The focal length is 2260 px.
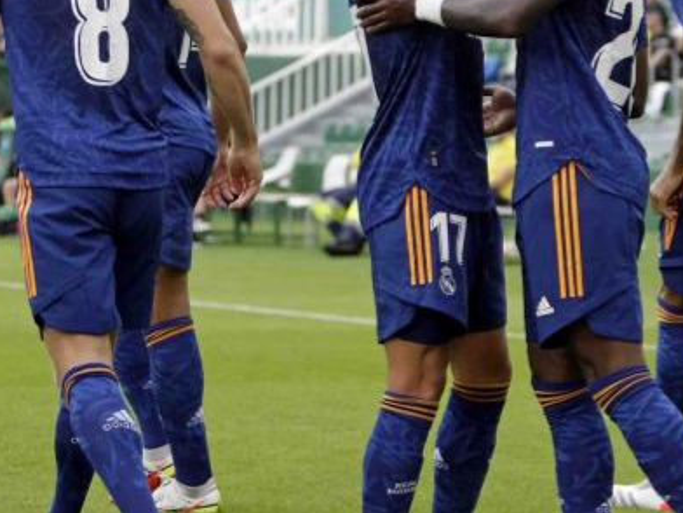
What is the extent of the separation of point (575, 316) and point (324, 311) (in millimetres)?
10374

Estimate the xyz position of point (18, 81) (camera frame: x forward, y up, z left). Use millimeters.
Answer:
(6334, 491, 905)

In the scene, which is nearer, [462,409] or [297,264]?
[462,409]

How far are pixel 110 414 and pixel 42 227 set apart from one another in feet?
1.80

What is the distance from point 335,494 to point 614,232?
2.44m

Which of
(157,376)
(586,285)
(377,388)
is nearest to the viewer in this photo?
(586,285)

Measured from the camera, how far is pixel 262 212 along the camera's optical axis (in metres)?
29.0

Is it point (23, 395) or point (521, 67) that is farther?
point (23, 395)

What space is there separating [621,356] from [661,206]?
1.69m

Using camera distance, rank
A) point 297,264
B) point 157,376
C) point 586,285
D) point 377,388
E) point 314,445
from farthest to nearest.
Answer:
point 297,264 > point 377,388 > point 314,445 > point 157,376 > point 586,285

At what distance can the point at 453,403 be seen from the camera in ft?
21.3

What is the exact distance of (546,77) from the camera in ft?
20.1

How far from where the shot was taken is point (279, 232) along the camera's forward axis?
25.7m

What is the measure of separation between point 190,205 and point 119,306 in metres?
1.61

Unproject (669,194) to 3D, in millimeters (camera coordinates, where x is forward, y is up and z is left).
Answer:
(7729, 212, -1128)

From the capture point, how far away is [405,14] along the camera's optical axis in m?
6.05

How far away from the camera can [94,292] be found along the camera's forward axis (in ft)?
20.5

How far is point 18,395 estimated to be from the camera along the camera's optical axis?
36.4ft

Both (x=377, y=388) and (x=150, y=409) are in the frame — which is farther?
(x=377, y=388)

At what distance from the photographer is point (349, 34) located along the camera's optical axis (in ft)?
107

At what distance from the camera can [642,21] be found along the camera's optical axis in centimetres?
628

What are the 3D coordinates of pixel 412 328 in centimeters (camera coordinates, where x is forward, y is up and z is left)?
(617, -20, -19)

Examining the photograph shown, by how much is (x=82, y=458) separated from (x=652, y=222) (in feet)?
63.5
